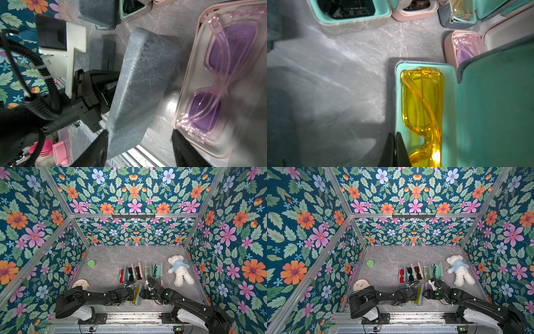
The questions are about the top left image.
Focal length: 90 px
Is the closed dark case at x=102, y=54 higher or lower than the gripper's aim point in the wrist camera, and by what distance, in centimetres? up 4.5
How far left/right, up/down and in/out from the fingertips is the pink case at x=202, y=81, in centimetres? right 8.8; up 3.3; forward 5.1
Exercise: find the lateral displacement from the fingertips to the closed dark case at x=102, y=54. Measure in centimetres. left 7.7
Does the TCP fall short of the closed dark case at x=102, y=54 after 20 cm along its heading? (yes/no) No
